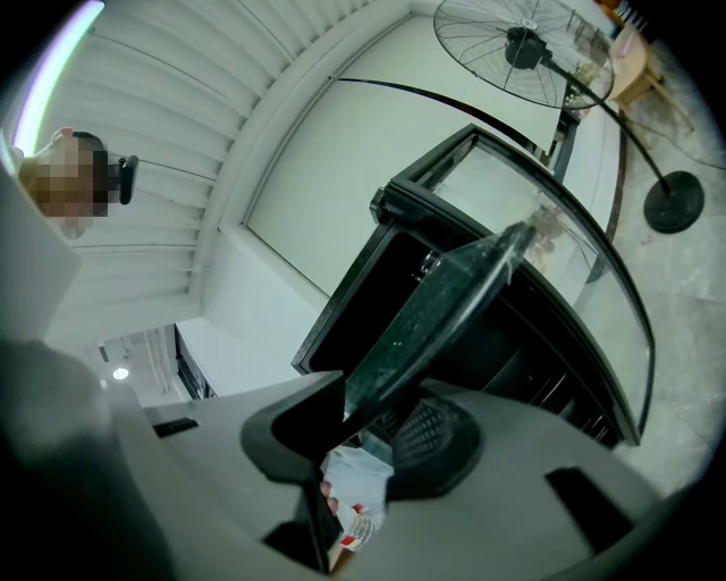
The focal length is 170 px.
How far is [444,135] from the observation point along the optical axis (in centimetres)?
85.3

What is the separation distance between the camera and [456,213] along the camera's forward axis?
166 mm

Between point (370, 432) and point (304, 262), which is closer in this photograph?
point (370, 432)

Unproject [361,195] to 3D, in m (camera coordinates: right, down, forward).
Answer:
(-0.007, -0.612, 1.081)

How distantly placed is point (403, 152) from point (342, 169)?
448 mm

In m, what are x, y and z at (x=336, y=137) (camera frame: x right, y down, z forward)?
(-0.203, -1.162, 1.085)

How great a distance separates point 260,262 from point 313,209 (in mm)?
570

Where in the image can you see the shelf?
(454, 306)

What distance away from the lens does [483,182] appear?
0.744 ft

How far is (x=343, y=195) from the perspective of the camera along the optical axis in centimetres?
112.1

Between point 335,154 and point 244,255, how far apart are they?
1.070 meters

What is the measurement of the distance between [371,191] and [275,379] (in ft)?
5.584

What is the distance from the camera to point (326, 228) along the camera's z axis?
118.7 cm

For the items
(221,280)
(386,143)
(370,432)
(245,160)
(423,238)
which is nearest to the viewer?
(423,238)

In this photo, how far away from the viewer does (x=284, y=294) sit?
1.121 metres

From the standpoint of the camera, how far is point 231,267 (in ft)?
4.394

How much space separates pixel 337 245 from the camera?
117.3 cm

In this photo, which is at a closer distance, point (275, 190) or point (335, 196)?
point (335, 196)
